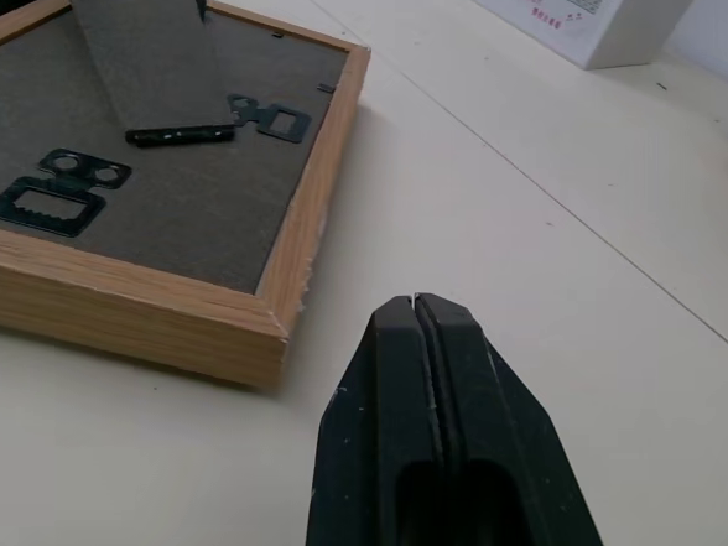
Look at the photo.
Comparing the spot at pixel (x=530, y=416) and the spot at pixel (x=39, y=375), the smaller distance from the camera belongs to the spot at pixel (x=530, y=416).
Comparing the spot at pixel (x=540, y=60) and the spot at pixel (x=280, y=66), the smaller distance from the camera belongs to the spot at pixel (x=280, y=66).
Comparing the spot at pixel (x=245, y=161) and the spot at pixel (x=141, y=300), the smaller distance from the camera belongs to the spot at pixel (x=141, y=300).
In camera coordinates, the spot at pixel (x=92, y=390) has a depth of 10.9 centimeters.
